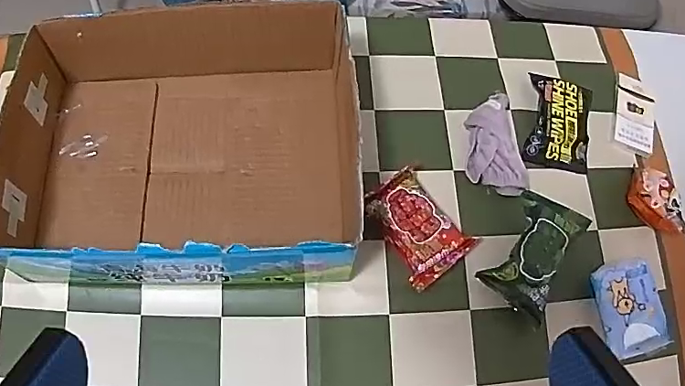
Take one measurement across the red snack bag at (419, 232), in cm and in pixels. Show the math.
Actual size ≈ 10.0 cm
Opposite edges: (380, 186), (449, 268)
Size in pixels = √((449 - 380)² + (268 - 186)²) = 107 px
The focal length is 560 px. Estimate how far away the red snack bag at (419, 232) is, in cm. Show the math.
Distance = focal length × actual size / size in pixels = 560 × 10.0 / 107 = 52.3 cm
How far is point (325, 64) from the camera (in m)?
0.596
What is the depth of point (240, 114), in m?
0.580
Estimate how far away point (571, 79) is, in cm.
61.9
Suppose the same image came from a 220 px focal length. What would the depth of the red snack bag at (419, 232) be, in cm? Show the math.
Distance = focal length × actual size / size in pixels = 220 × 10.0 / 107 = 20.6 cm
